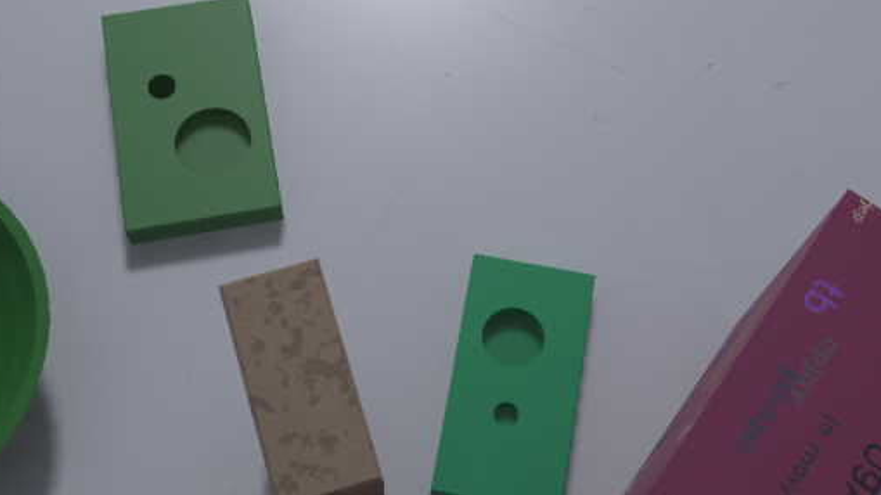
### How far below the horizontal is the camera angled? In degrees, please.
69

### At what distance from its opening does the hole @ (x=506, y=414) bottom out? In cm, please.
0.4

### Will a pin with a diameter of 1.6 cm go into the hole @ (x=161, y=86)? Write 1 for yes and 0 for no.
0

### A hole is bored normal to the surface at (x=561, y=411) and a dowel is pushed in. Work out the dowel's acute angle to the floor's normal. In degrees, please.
0

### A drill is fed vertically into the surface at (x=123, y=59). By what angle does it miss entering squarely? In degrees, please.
0

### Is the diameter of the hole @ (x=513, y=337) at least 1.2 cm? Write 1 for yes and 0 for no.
1

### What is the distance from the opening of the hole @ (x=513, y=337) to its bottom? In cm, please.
0.6

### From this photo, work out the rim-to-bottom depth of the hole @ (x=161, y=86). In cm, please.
0.9

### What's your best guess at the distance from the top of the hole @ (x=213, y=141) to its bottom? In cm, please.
0.5

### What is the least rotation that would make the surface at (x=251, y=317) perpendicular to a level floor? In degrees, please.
90

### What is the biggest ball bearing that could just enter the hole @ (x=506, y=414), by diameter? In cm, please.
0.7

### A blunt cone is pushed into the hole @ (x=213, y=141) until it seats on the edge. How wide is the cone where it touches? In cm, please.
2.4

